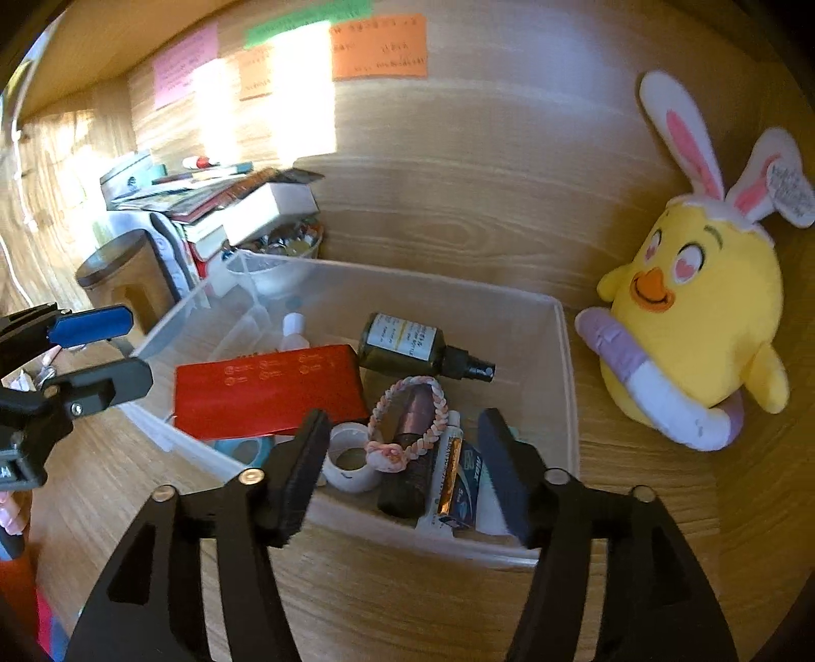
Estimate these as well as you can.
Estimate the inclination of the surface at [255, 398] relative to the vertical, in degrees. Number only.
73

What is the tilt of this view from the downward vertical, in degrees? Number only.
47

